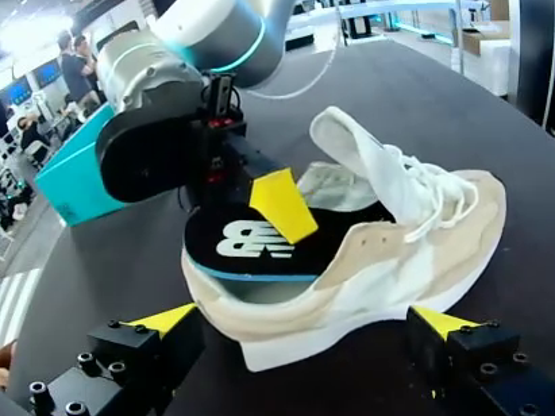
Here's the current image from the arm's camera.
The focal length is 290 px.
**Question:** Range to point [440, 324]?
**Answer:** I'd estimate 7.4 cm.

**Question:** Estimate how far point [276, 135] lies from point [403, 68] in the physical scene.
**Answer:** About 39.8 cm.

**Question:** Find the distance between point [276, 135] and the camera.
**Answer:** Estimated at 50.5 cm.

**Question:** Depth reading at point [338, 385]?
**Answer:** I'd say 18.9 cm.

